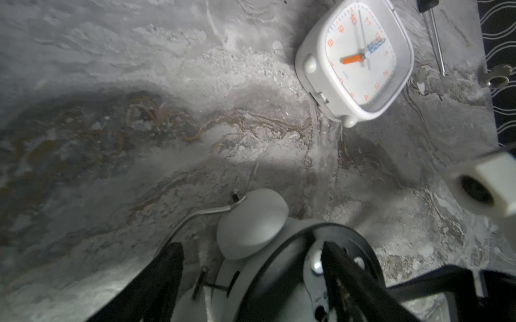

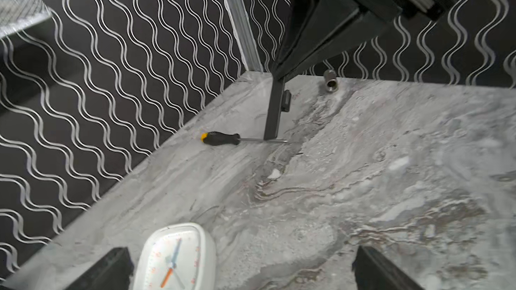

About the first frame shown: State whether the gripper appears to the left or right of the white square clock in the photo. left
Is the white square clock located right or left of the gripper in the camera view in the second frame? left
